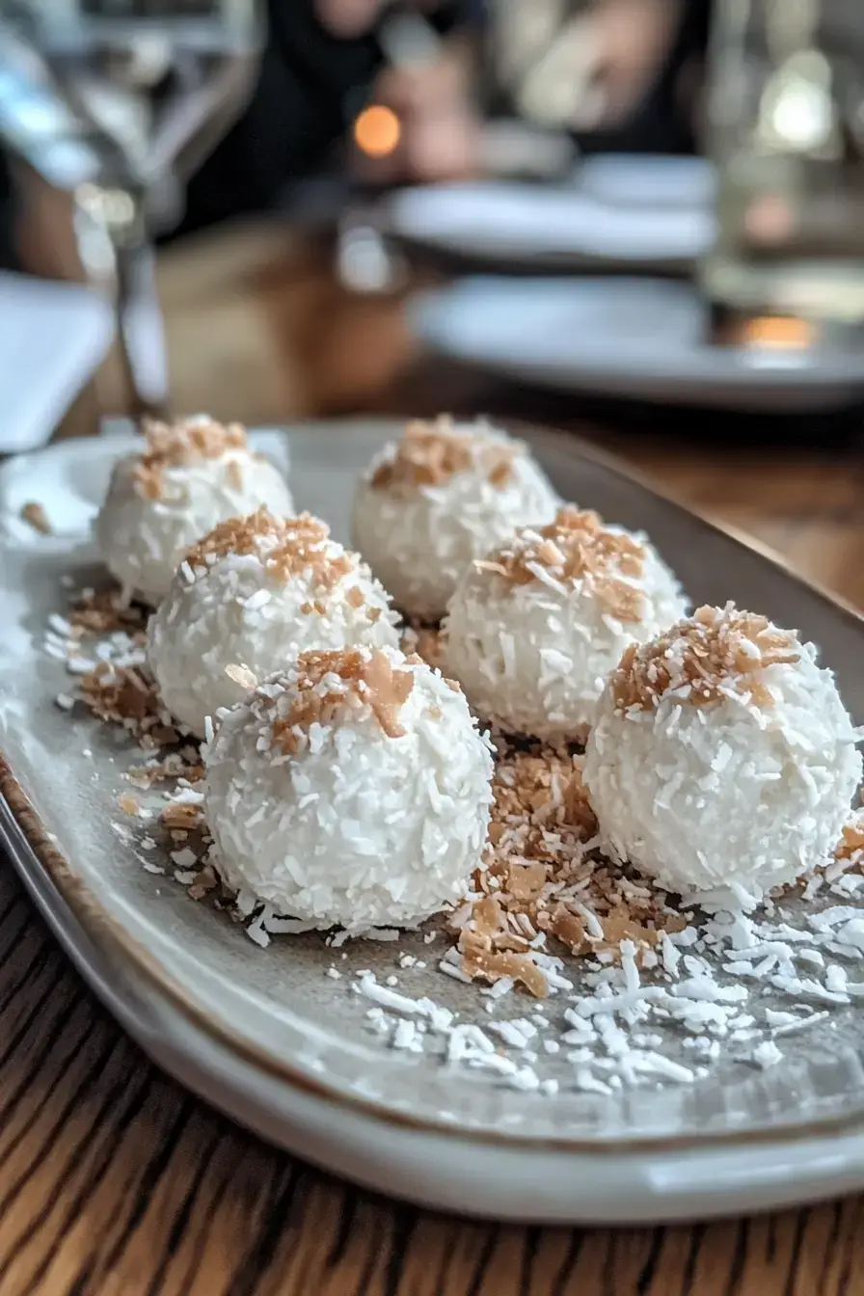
For a two-finger grasp, how wide is the coconut cream ball at [350, 790]? Approximately 4.2 cm.
Depth of the coconut cream ball at [350, 790] from the viewer? 30.2 cm, roughly.
